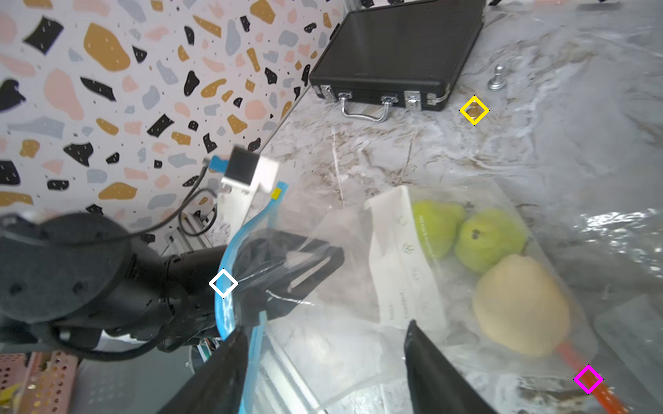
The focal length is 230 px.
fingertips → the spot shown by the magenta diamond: 12 inches
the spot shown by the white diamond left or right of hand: Left
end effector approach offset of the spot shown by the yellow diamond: 13 inches
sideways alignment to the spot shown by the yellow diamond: Right 9 inches
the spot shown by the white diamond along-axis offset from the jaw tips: 3 inches
